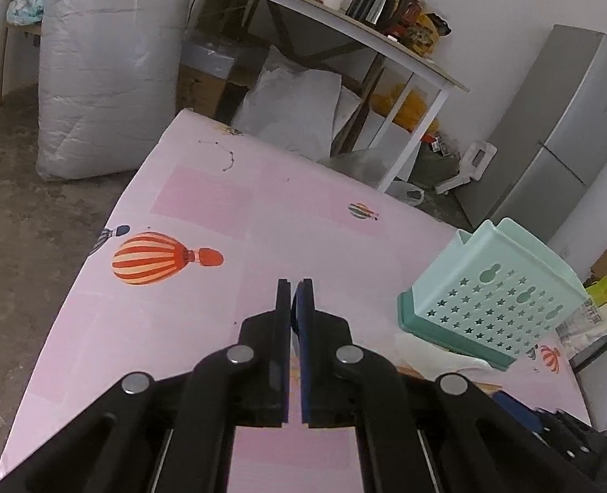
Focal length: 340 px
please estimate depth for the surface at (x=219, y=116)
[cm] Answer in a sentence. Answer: The surface at (x=219, y=116) has a depth from the camera of 138.9 cm.
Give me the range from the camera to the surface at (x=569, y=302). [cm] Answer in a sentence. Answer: The depth of the surface at (x=569, y=302) is 27.8 cm.
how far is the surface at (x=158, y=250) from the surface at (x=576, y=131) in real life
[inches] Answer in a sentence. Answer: The surface at (x=576, y=131) and the surface at (x=158, y=250) sit about 88.8 in from each other.
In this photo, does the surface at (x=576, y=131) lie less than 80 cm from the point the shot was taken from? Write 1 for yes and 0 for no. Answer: 0
